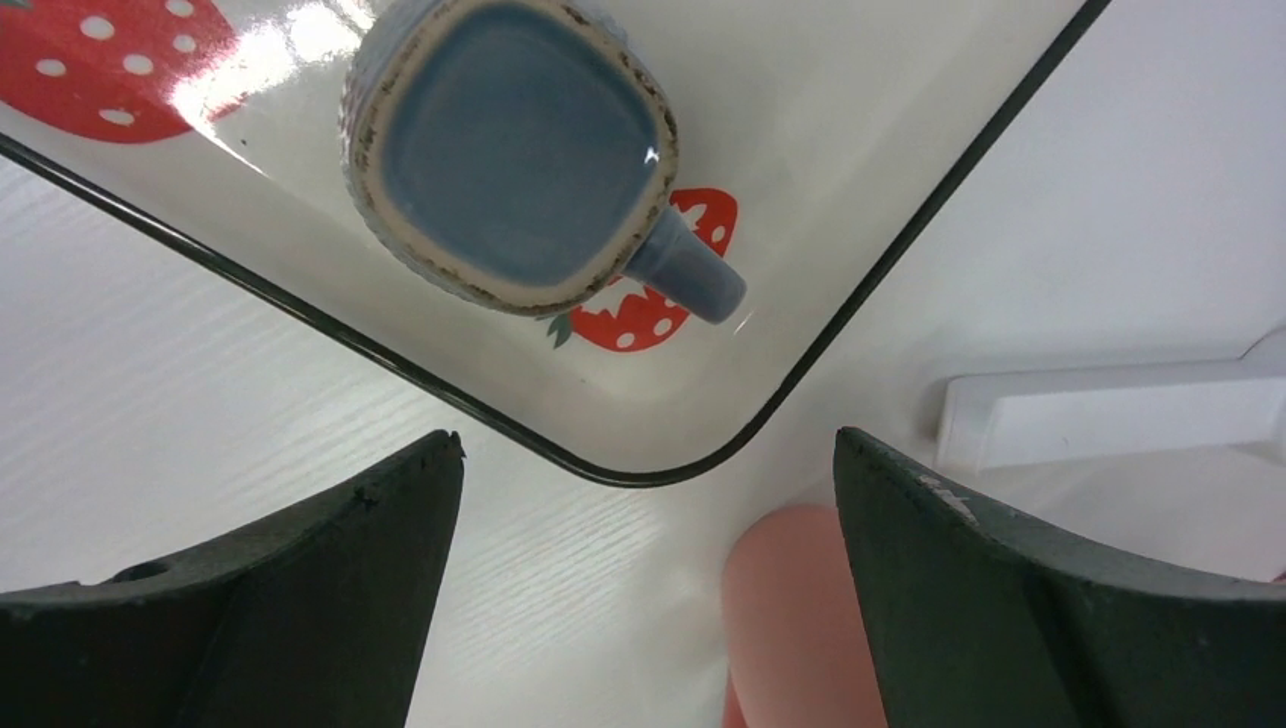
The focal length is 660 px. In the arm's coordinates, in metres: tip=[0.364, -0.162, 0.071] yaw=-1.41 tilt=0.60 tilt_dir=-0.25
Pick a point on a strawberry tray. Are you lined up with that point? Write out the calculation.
Strawberry tray: at (845, 99)
Spot straight below the gripper: (597, 367)
Error right in the picture ≈ 0.075 m
Error up in the picture ≈ 0.077 m
Picture right, in the arm's axes = (cos(yaw), sin(yaw)) = (cos(-1.41), sin(-1.41)) = (0.160, -0.987)
Picture up, in the arm's axes = (-sin(yaw), cos(yaw)) = (0.987, 0.160)
Move = error right × picture right + error up × picture up = 0.075 × (0.160, -0.987) + 0.077 × (0.987, 0.160) = (0.088, -0.062) m
New position = tip + move = (0.364, -0.162) + (0.088, -0.062) = (0.452, -0.224) m
Length of the move = √(0.088² + (-0.062)²) = 0.108 m
Lined up (within 0.02 m)? 0.108 ≥ 0.02, so no
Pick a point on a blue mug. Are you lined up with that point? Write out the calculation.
Blue mug: at (507, 117)
Spot straight below the gripper: (597, 367)
Error right in the picture ≈ -0.027 m
Error up in the picture ≈ 0.070 m
Picture right, in the arm's axes = (cos(yaw), sin(yaw)) = (cos(-1.41), sin(-1.41)) = (0.160, -0.987)
Picture up, in the arm's axes = (-sin(yaw), cos(yaw)) = (0.987, 0.160)
Move = error right × picture right + error up × picture up = -0.027 × (0.160, -0.987) + 0.070 × (0.987, 0.160) = (0.065, 0.038) m
New position = tip + move = (0.364, -0.162) + (0.065, 0.038) = (0.429, -0.124) m
Length of the move = √(0.065² + 0.038²) = 0.075 m
Lined up (within 0.02 m)? 0.075 ≥ 0.02, so no
